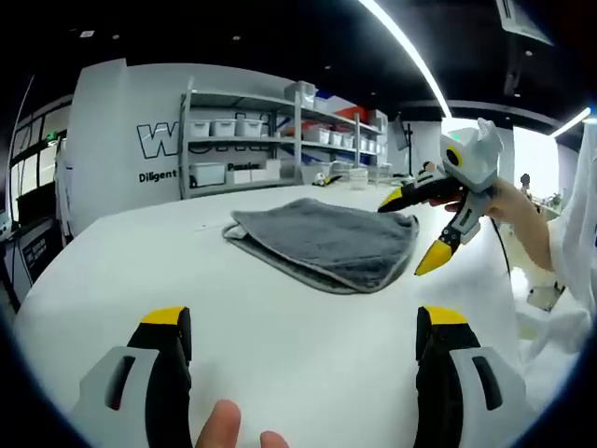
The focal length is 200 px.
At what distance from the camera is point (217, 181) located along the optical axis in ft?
7.304

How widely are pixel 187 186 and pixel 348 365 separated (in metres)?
2.113

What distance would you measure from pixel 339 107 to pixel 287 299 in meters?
4.742

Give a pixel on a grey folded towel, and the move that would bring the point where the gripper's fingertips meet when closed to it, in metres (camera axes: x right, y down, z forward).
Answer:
(326, 242), offset (0.044, -0.020, 0.210)

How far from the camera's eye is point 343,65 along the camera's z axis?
2.593 m

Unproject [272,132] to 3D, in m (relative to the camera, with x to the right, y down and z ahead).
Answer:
(-0.480, -1.488, 2.942)

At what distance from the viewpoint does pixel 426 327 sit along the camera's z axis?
78mm

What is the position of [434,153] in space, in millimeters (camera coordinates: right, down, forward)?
(4207, -2252, 5012)

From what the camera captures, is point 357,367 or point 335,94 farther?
point 335,94

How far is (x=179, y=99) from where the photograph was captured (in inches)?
73.23

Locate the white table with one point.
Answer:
(131,262)

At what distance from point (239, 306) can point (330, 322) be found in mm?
93

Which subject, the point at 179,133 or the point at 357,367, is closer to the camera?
the point at 357,367

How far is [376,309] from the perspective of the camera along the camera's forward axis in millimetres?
176

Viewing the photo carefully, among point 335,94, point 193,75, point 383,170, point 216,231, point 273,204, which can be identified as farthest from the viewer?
point 335,94

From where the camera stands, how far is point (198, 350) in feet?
0.400

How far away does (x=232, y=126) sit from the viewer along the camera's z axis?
206.0 cm

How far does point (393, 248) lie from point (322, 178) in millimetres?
1087

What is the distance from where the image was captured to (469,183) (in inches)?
6.56
